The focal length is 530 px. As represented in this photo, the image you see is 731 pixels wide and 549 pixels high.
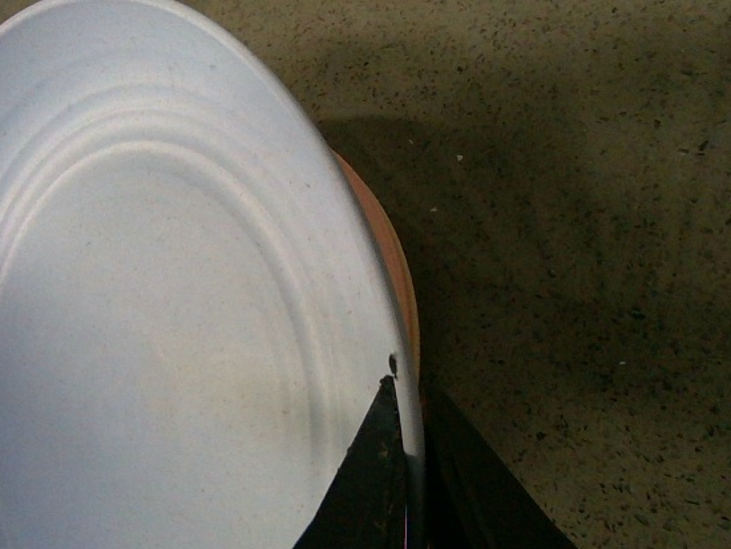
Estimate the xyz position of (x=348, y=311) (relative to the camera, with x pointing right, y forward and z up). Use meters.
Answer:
(-0.004, 0.112, -0.008)

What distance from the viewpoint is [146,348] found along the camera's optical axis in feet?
0.460

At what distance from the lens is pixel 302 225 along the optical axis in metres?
0.118

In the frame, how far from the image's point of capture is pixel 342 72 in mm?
277

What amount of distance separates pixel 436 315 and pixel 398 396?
0.432ft

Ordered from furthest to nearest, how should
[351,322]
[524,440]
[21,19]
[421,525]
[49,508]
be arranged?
[524,440], [49,508], [21,19], [351,322], [421,525]

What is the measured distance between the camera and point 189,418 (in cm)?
13.4

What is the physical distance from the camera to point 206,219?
13.5 centimetres

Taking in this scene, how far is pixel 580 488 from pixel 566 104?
5.75 inches

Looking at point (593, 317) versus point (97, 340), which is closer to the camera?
point (97, 340)

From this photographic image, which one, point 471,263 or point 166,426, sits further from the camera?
point 471,263

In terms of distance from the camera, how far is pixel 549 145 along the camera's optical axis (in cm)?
21.4

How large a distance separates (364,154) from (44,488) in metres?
0.184

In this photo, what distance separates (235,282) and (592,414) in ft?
0.419

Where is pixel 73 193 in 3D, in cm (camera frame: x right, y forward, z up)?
(-8.8, 15.6, 2.4)

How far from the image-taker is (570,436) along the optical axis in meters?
0.180

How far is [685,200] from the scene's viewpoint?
0.185m

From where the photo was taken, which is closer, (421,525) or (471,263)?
(421,525)

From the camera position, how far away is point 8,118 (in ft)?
0.503

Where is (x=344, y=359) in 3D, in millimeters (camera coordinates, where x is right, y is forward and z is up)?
(-4, 114, -18)

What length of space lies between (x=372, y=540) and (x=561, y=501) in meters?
0.137

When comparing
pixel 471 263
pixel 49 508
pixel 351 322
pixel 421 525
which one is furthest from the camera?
pixel 471 263

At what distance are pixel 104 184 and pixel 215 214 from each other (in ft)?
0.141
